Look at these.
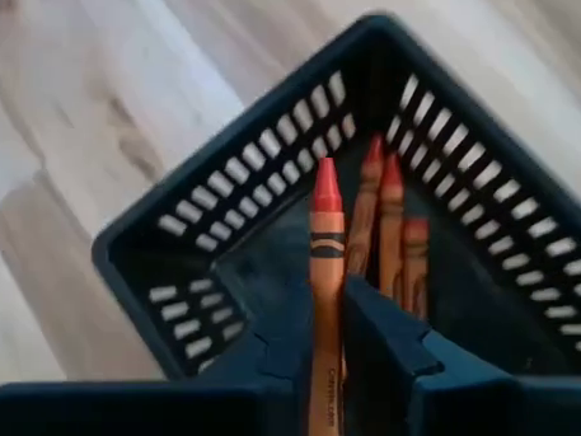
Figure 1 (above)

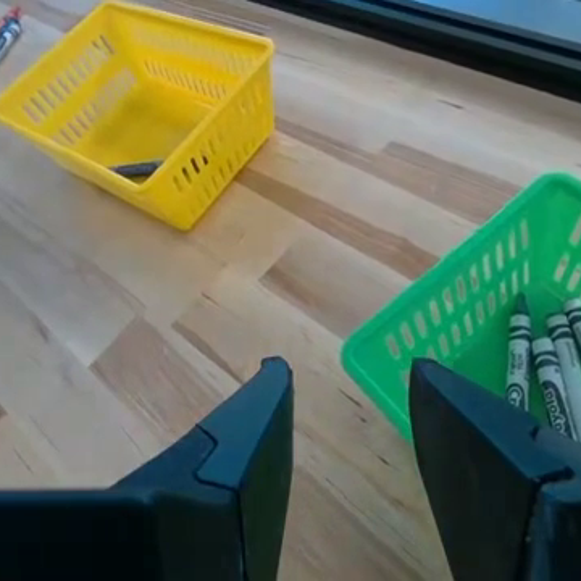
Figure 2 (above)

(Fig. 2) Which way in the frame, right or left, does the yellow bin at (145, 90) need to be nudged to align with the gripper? right
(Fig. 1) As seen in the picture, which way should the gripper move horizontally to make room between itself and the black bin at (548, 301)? left
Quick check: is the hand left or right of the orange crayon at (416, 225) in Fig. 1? left
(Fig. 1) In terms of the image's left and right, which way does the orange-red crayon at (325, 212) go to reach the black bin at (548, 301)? right
